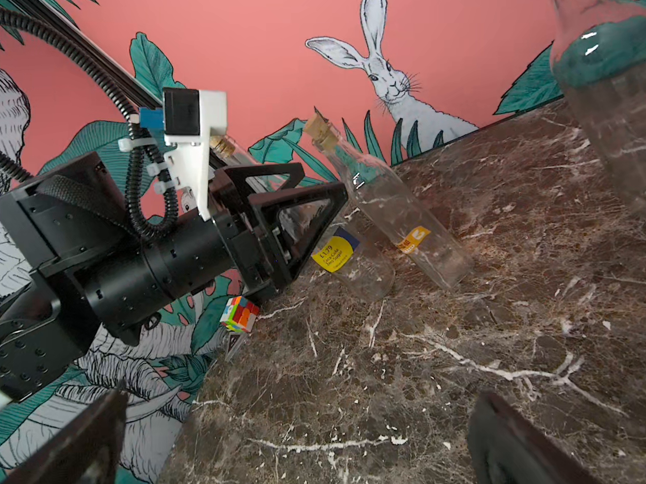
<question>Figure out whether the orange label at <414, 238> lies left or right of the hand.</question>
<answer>right</answer>
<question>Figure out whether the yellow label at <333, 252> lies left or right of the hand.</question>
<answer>right</answer>
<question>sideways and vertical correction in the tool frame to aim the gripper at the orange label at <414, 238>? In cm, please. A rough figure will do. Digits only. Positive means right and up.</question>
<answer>(14, -12)</answer>
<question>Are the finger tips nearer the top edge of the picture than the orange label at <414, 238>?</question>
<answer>no</answer>
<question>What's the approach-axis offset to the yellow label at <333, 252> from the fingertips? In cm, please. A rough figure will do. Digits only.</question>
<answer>34</answer>
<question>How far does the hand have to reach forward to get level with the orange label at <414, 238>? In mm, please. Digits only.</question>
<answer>285</answer>
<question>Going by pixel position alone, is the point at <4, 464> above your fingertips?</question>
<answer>no</answer>
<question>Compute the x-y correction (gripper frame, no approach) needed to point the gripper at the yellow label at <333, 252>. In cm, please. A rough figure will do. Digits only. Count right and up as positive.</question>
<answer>(5, -18)</answer>
